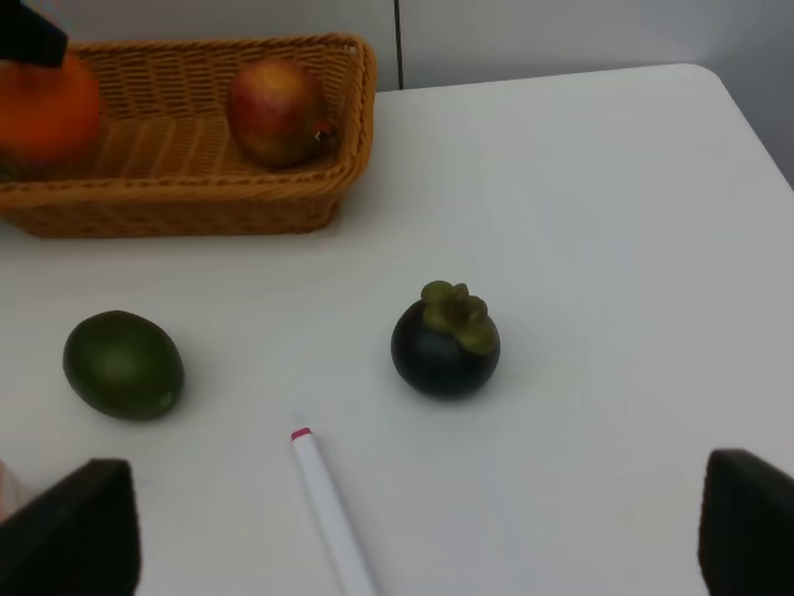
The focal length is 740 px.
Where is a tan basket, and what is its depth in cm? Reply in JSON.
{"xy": [161, 114], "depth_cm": 63.9}
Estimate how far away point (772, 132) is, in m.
0.698
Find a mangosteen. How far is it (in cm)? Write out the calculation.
Pixel: (444, 338)
Edge pixels: (414, 386), (482, 300)
Size in pixels = √((482 − 414)² + (386 − 300)²) = 110 px
True size ≈ 6.1 cm
Depth = focal length × true size / size in pixels = 740 × 6.1 / 110 = 41.0 cm
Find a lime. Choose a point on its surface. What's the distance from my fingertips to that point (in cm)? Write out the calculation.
Where the fingertips would meet: at (423, 494), depth ≈ 12.0 cm
Lime: at (122, 363), depth ≈ 40.6 cm
Ahead = object depth − fingertip depth = 40.6 − 12.0 = 28.6 cm
Right of the fingertips ≈ -15.2 cm
Down from the fingertips ≈ 0.2 cm
Distance = √(ahead² + right² + down²) = √(28.6² + (-15.2)² + 0.2²) = 32.4 cm
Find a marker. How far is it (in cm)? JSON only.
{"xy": [351, 565], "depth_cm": 36.1}
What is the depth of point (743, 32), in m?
0.624
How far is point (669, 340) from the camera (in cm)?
45.5
